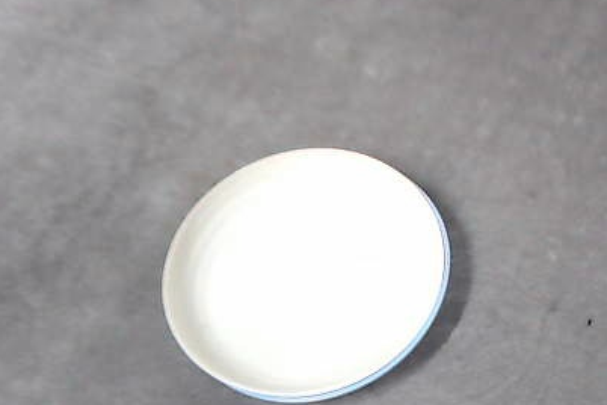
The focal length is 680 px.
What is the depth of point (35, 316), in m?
0.560
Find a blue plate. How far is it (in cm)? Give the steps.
Position in the image: (438, 262)
Opposite edges: (207, 374), (405, 175)
Size in pixels = sqrt((405 - 207)^2 + (374 - 175)^2) = 281 px
True size ≈ 19.9 cm
Depth = focal length * true size / size in pixels = 680 * 19.9 / 281 = 48.2 cm
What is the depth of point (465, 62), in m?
0.569
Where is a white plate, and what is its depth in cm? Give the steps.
Position in the image: (304, 272)
Opposite edges: (207, 374), (405, 175)
Size in pixels = sqrt((405 - 207)^2 + (374 - 175)^2) = 281 px
True size ≈ 19.9 cm
Depth = focal length * true size / size in pixels = 680 * 19.9 / 281 = 48.2 cm
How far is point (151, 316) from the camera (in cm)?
53.3
